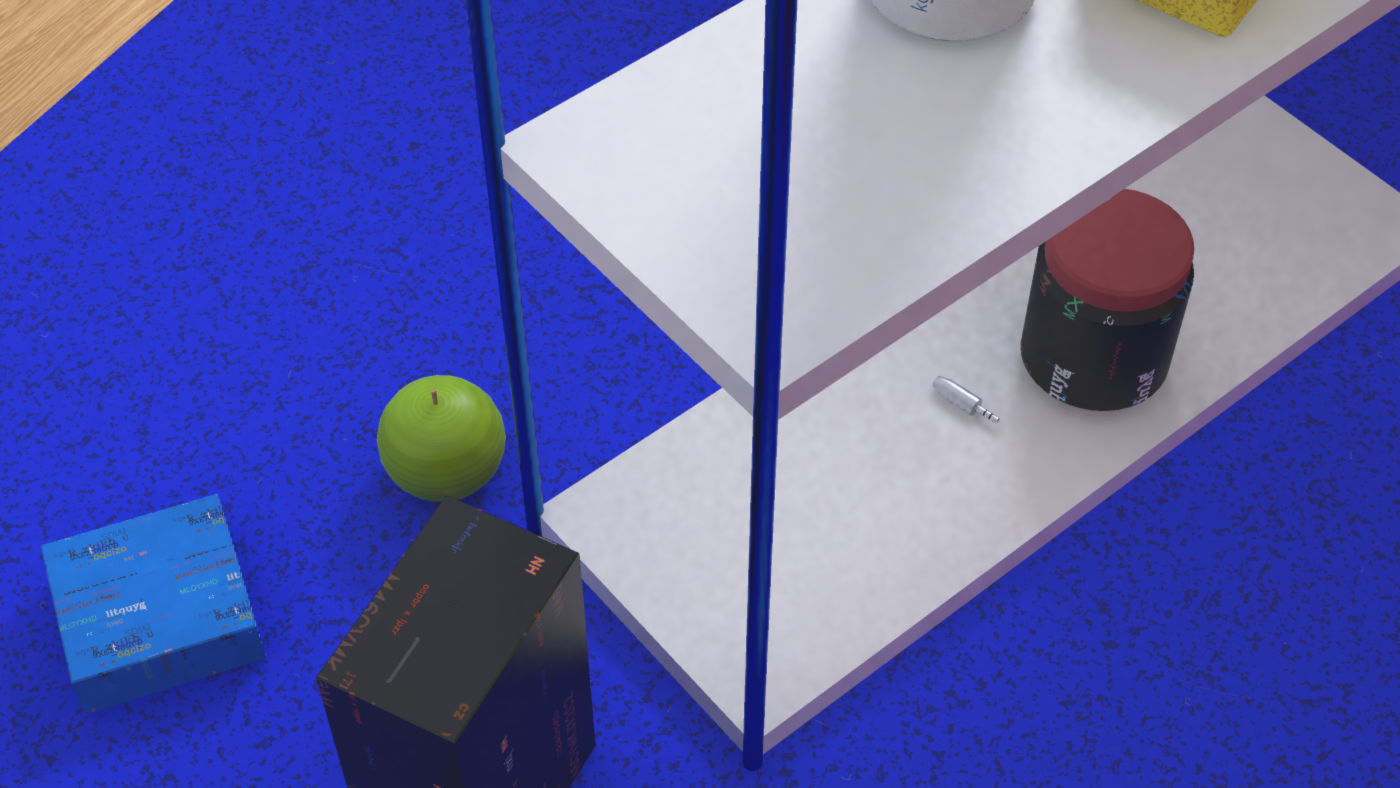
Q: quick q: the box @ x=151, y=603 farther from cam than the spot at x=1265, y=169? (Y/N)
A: N.
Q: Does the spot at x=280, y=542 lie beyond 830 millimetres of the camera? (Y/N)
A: Y.
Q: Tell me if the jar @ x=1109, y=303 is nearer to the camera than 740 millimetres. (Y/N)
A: N.
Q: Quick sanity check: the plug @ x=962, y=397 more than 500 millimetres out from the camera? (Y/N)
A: Y.
